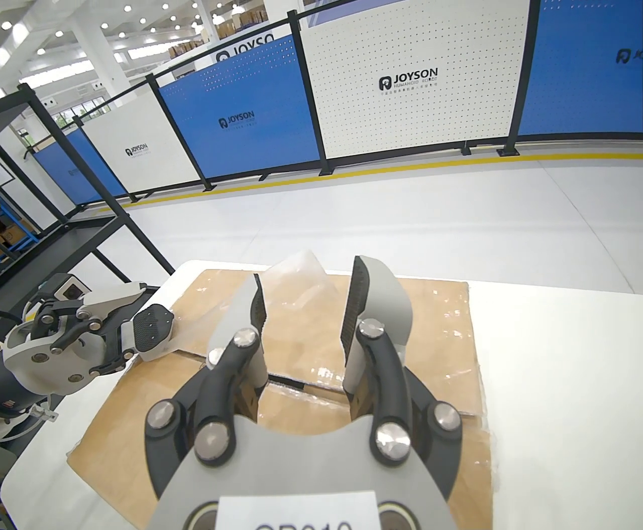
Input: Using depth, how far is the spot at (171, 243) from the spot at (85, 131)?
Output: 5.7 ft.
Input: What distance is the spot at (345, 137) from the camera at?
Output: 6.5 ft.
Input: Estimate the camera's range to the spot at (171, 243).
Output: 6.3 ft.
Input: How far into the scene is the spot at (85, 131), counting from the camera?
Output: 7.6 ft.
